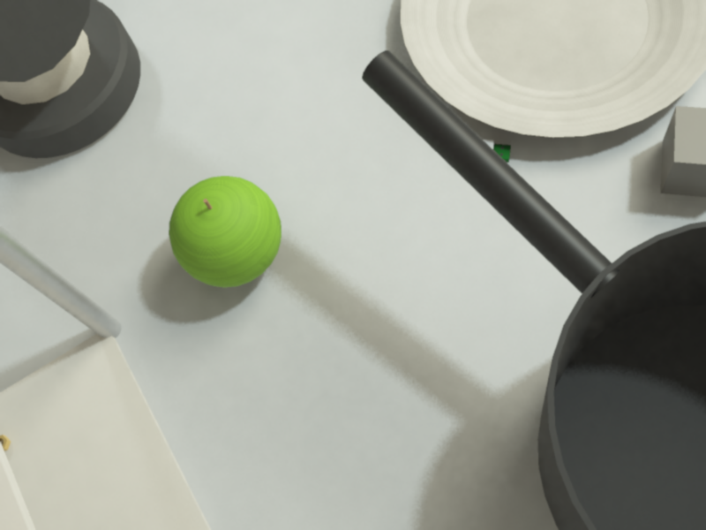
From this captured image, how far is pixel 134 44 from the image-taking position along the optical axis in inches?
25.55

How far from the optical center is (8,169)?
2.051 ft

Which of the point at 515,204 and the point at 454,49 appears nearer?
the point at 515,204

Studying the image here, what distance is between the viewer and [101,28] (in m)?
0.622

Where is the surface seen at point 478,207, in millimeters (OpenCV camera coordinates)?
(87, -40, 555)

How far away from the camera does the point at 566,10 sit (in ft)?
1.983

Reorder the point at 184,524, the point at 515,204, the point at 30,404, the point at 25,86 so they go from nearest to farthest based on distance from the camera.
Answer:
the point at 515,204
the point at 184,524
the point at 30,404
the point at 25,86

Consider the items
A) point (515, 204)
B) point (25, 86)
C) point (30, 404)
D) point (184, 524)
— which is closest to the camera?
point (515, 204)

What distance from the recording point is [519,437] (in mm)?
490

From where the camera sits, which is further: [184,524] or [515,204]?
[184,524]

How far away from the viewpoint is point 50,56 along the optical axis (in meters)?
0.551

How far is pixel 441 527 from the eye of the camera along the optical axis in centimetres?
47.6

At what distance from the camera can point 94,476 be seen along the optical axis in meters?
0.513

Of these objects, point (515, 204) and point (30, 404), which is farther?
point (30, 404)

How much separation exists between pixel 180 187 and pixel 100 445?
193 mm

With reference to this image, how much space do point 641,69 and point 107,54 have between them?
394mm

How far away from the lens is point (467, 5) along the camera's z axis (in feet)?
2.030

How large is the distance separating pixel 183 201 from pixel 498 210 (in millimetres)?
208

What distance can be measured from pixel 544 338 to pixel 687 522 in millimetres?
133

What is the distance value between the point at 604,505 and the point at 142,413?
292 mm

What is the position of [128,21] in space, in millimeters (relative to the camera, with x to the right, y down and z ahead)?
(-187, -202, 668)

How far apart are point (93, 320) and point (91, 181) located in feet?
0.445

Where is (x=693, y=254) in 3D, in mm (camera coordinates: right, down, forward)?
(184, -5, 436)
